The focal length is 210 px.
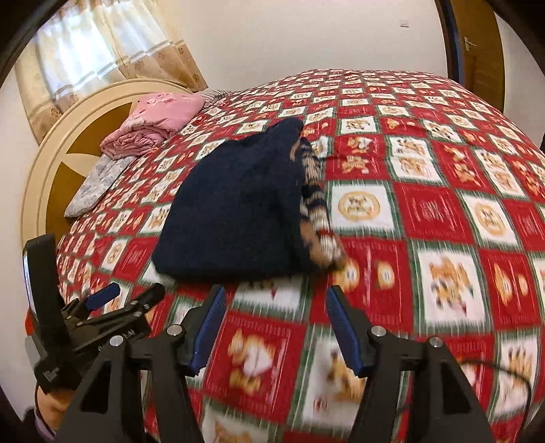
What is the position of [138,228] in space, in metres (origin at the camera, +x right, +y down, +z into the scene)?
(-0.282, -0.012, 0.367)

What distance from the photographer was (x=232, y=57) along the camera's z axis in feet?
4.649

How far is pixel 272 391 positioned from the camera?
0.453 feet

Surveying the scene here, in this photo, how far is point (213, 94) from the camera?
3.909ft

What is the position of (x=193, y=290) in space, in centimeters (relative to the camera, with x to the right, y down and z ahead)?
(-9.6, 6.7, 22.9)

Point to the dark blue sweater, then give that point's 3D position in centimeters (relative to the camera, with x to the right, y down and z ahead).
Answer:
(235, 211), at (-4.1, -2.4, 21.8)

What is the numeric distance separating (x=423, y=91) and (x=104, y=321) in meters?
0.932

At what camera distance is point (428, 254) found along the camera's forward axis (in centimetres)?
16.6

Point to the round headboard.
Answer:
[65, 150]

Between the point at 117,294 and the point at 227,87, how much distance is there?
6.883ft

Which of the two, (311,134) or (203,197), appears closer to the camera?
(203,197)

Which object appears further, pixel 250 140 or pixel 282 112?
pixel 282 112

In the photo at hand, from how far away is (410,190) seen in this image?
0.732 feet

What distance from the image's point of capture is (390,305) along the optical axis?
0.152 meters

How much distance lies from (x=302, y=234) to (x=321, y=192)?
57 millimetres

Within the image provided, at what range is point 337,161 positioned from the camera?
306 millimetres

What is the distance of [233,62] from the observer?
1453 mm

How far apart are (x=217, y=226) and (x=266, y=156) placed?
0.099 meters

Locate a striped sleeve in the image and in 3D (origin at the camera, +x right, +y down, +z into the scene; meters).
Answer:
(315, 208), at (0.037, -0.023, 0.184)

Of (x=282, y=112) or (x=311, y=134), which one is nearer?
(x=311, y=134)
